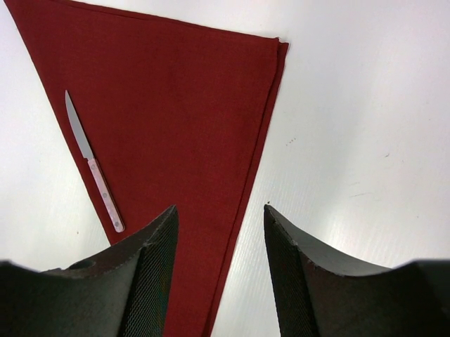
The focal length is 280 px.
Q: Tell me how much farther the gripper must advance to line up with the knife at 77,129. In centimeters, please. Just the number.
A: 23.8
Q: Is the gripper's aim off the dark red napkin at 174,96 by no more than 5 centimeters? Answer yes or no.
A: No.
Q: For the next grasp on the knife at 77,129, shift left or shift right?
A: left
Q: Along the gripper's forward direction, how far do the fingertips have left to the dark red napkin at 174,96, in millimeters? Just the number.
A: 239
